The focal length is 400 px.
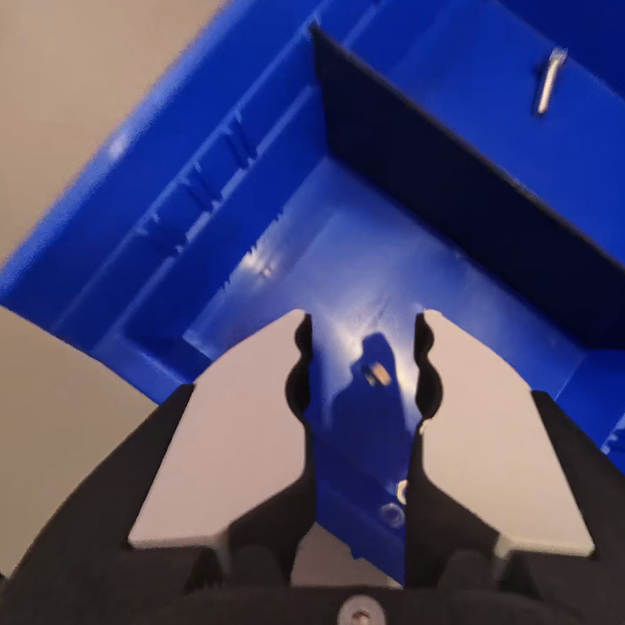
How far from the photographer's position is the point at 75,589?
0.057m

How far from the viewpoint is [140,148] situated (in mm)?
133

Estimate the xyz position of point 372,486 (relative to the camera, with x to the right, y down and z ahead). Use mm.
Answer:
(33, 91, 197)

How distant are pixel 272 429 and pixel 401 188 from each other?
0.164 meters

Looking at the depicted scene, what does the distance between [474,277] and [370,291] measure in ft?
0.192

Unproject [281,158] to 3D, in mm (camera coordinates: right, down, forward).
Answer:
(-12, -70, 196)

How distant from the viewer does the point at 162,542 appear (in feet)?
0.204

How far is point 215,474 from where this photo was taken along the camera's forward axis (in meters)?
0.072

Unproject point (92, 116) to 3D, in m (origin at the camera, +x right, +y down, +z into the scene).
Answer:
(-0.114, -0.103, 0.244)

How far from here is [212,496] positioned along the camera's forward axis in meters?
0.068

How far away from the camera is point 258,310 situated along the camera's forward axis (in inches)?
8.74

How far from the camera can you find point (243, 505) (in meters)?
0.066

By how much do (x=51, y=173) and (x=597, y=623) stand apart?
284 mm

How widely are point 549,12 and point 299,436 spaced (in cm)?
27.2

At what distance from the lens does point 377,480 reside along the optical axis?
0.673 feet

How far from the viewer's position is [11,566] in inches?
8.42

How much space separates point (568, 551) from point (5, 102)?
1.026ft

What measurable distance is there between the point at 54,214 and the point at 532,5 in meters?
0.260
